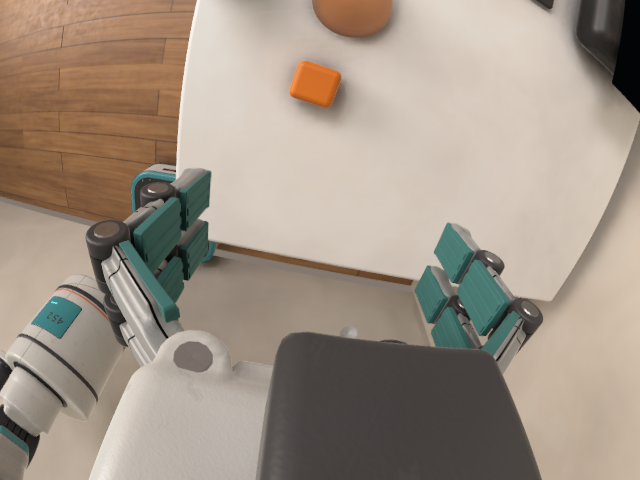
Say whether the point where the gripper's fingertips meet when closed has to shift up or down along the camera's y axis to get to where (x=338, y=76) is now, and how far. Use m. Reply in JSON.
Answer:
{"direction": "up", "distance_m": 0.200}

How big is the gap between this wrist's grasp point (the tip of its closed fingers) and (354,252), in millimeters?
356

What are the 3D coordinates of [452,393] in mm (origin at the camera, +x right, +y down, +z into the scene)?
(15, 18, 28)

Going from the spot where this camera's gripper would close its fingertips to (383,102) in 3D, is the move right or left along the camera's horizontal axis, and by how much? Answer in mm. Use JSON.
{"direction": "right", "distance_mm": 86}

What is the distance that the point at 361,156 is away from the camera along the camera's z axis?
41.5 centimetres

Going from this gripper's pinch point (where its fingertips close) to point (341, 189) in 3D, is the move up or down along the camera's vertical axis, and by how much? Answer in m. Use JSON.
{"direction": "up", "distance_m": 0.075}

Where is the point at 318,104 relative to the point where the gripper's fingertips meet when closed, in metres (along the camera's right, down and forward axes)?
(-0.004, -0.170, 0.197)

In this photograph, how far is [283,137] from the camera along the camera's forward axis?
1.320ft

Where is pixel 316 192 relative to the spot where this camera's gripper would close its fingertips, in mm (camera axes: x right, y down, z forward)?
(-7, -71, 296)

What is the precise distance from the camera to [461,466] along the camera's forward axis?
20 millimetres

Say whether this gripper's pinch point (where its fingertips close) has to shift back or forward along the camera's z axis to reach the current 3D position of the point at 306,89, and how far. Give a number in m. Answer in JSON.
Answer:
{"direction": "forward", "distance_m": 0.184}

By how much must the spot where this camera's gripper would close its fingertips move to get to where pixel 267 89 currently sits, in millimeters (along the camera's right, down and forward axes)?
(-75, -206, 217)

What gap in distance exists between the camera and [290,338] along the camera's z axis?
3.3cm

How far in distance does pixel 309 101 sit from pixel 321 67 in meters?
0.047

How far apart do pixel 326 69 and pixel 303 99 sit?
0.049 m

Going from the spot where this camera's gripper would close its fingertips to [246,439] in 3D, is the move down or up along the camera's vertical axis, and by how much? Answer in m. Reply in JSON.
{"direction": "down", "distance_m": 0.032}

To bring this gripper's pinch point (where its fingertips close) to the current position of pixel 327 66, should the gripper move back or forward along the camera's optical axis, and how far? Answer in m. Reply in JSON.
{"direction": "forward", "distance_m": 0.200}

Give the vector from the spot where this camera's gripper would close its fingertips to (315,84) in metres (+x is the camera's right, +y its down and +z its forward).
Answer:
(-0.008, -0.191, 0.180)

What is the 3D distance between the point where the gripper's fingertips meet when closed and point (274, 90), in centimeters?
30.5

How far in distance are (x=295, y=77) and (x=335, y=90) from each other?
2.08 inches
